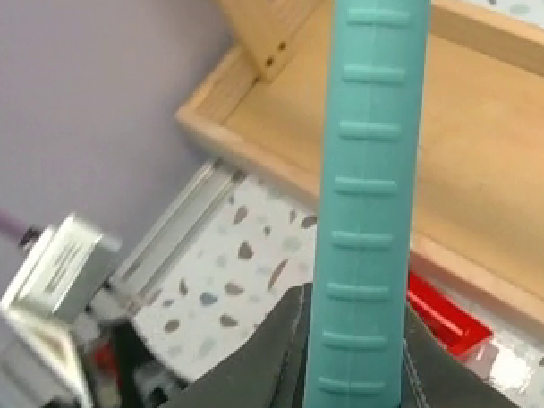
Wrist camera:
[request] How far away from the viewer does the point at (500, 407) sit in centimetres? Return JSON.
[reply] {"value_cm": 8.0}
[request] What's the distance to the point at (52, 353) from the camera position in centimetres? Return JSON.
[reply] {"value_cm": 27.0}
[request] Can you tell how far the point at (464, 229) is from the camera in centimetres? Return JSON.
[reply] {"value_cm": 60.1}
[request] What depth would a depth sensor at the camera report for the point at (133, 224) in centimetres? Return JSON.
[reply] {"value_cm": 76.6}
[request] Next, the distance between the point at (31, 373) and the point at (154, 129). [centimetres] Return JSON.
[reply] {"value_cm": 26.4}
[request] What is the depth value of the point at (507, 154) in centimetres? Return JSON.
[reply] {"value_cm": 61.7}
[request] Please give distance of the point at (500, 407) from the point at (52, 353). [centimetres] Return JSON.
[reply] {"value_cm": 22.0}
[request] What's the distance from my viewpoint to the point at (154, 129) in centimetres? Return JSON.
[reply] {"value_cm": 72.4}
